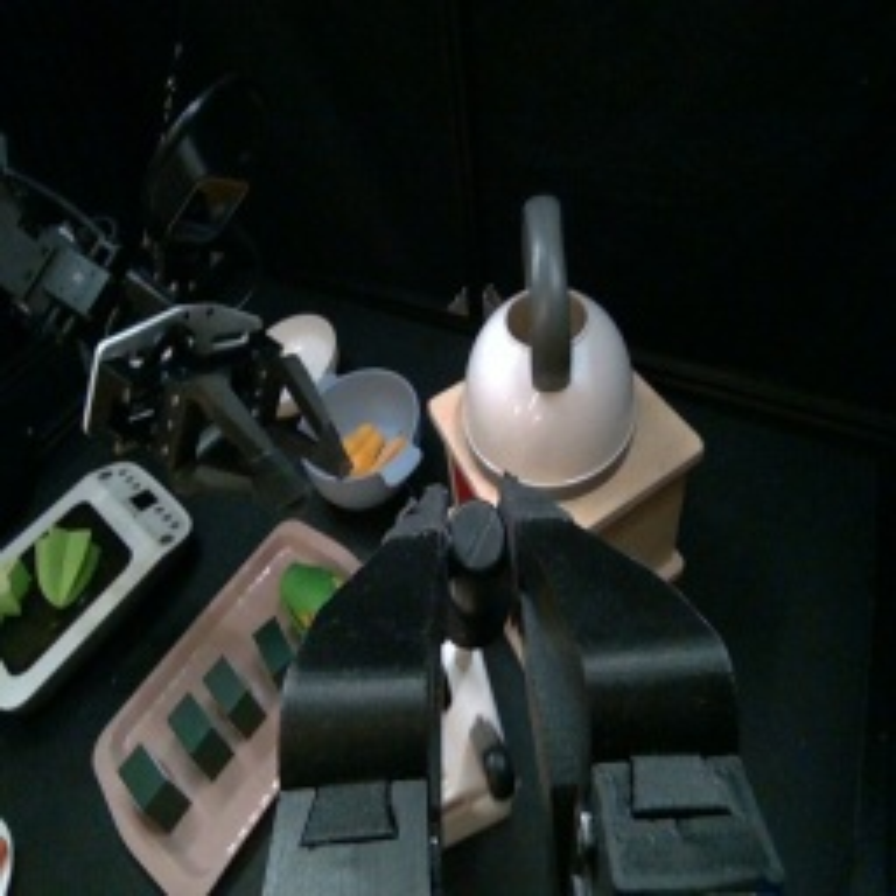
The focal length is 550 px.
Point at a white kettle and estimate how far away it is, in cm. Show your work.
Position in the image: (547, 390)
Endpoints: (488, 323), (631, 371)
Size in the image = √((631 - 488)² + (371 - 323)²) = 151 px
Actual size ≈ 9.7 cm
Depth = focal length · actual size / size in the image = 550 · 9.7 / 151 = 35.3 cm
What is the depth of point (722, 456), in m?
0.51
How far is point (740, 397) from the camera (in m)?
0.54
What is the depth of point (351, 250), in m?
0.73
